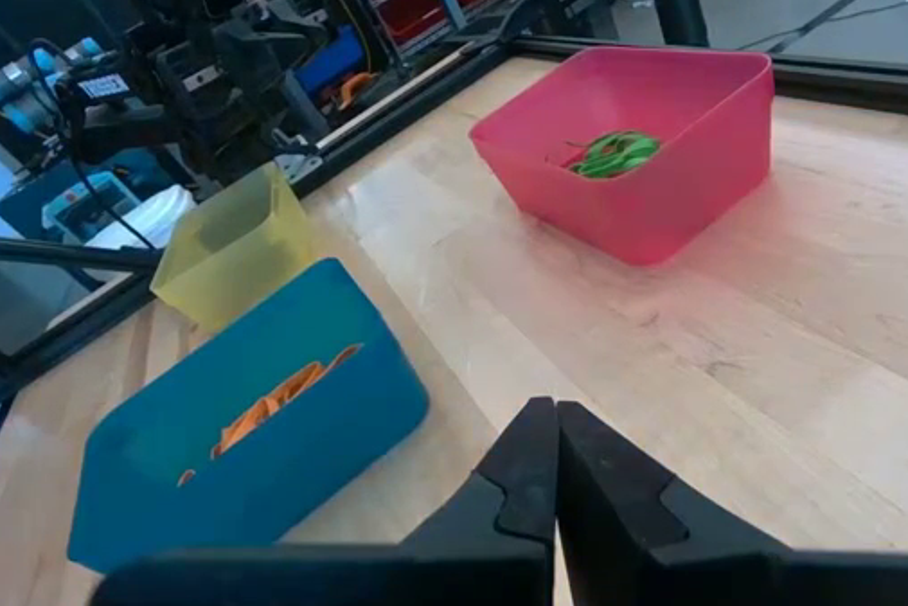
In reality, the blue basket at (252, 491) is 17.7 centimetres wide.
